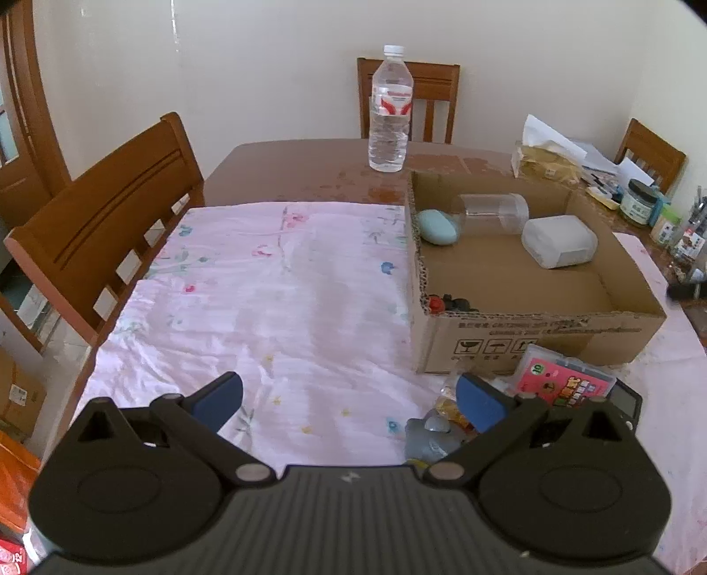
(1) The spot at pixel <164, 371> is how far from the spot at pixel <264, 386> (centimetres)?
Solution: It comes to 9.9 cm.
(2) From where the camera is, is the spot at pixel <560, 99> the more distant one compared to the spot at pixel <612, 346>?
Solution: yes
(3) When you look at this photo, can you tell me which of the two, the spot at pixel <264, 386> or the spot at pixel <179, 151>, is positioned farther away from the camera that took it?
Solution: That would be the spot at pixel <179, 151>.
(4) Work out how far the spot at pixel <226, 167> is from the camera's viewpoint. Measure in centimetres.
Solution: Its depth is about 57.1 cm.
